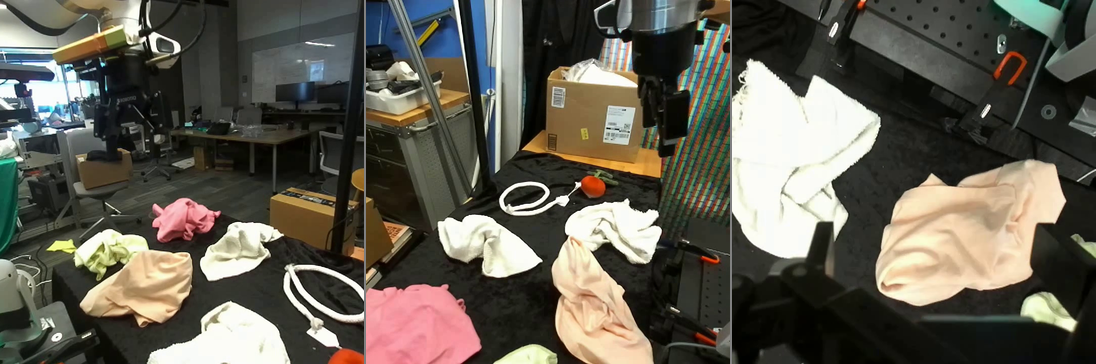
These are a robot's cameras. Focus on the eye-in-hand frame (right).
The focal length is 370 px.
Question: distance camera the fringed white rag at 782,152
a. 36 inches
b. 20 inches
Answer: b

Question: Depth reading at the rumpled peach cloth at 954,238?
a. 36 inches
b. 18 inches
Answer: b

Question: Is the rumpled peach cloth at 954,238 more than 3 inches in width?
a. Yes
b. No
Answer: a

